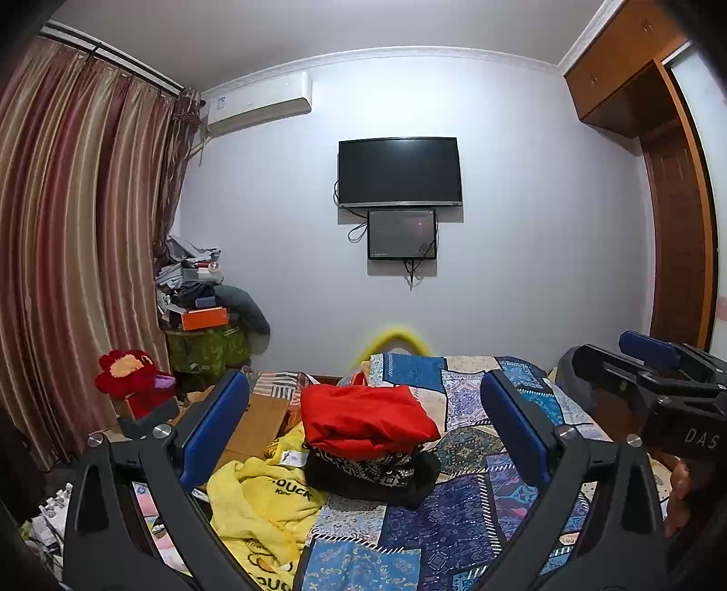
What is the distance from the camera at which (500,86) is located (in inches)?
54.85

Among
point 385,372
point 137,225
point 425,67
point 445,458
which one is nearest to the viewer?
point 445,458

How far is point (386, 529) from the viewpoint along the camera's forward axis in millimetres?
362

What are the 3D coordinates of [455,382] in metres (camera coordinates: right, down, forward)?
(0.310, 0.305, 0.885)

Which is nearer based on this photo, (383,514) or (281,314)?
(383,514)

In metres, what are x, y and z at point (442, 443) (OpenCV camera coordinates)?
(0.192, 0.369, 0.592)

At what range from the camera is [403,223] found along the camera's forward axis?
155.0 cm

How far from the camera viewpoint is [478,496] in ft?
1.256

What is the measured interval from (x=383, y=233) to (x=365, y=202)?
0.213 metres

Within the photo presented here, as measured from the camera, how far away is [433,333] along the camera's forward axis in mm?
1671

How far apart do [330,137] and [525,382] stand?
1732 mm

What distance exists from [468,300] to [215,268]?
5.313 ft

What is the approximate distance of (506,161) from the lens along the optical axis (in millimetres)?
1471

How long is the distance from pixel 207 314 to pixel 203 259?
502mm

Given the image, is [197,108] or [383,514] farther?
[197,108]

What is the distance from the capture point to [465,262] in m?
1.592

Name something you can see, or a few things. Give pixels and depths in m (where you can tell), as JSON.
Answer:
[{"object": "bed", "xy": [473, 523]}, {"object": "black patterned garment", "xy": [377, 478], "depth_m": 0.439}, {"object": "red garment", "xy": [364, 421], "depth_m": 0.429}, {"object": "yellow garment", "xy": [259, 500], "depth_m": 0.383}]

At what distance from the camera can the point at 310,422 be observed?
424 millimetres
